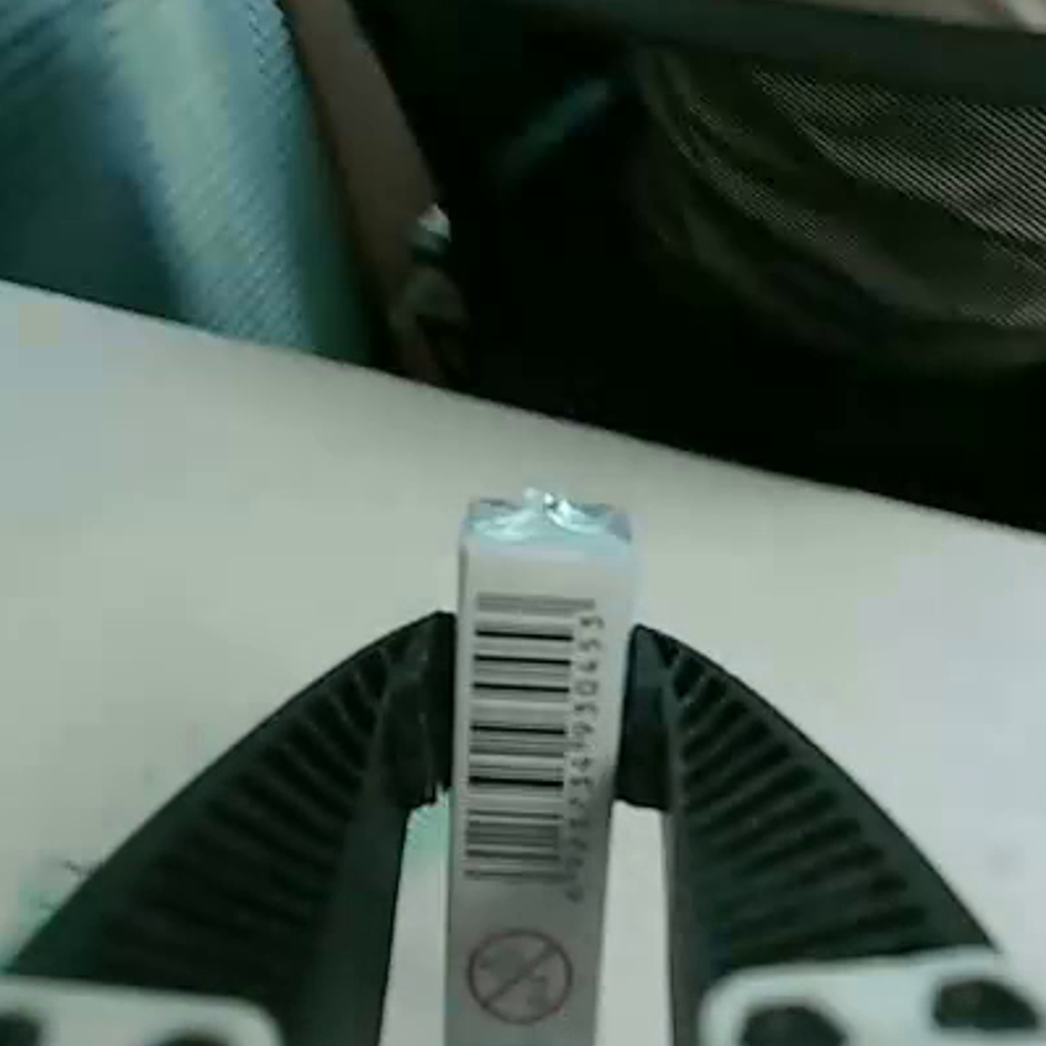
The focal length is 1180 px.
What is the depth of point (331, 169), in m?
1.222
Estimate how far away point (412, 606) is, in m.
0.485
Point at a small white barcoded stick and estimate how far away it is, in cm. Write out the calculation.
Pixel: (525, 761)
Edge pixels: (454, 794), (611, 800)
Apparent size = √((611 − 454)² + (800 − 794)²) = 157 px
True size ≈ 1.7 cm
Distance from the camera = focal length × true size / apparent size = 1180 × 1.7 / 157 = 12.8 cm
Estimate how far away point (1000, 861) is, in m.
0.414
